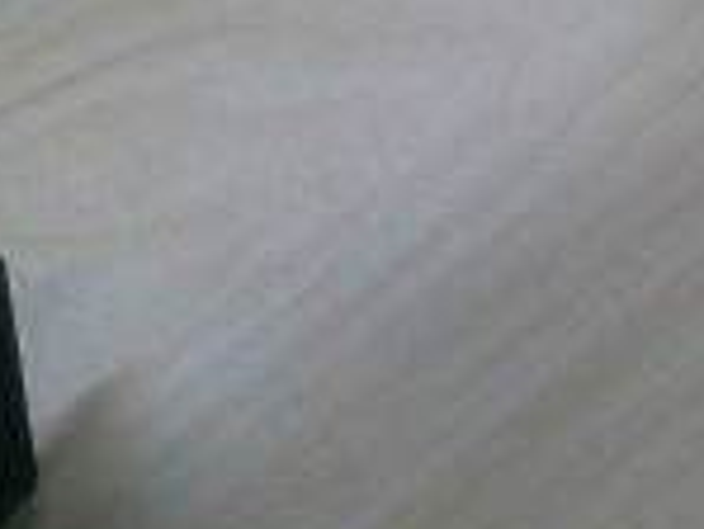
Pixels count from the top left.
The camera is separated from the spot at pixel [366, 233] by 11.0cm.
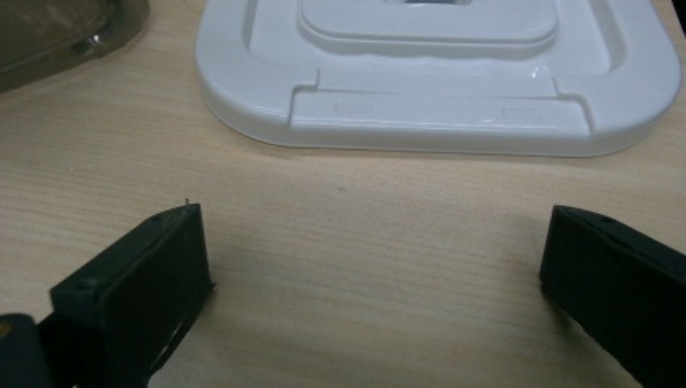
The camera is separated from the spot at pixel [118, 251] by 6.1cm.
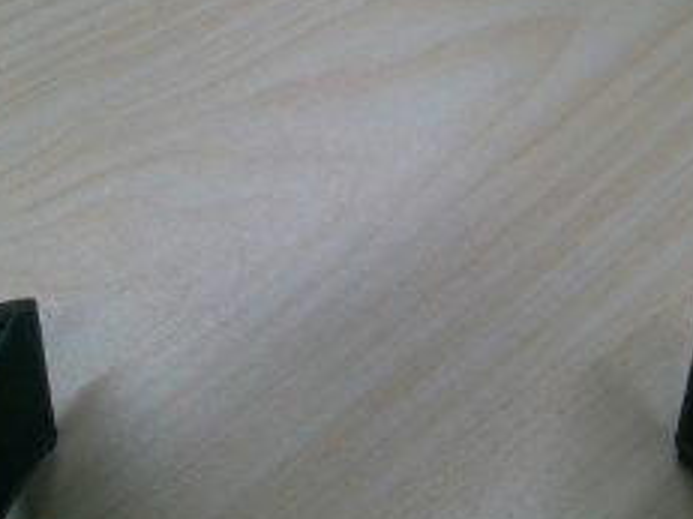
The camera is separated from the spot at pixel [691, 106] by 13.0cm.
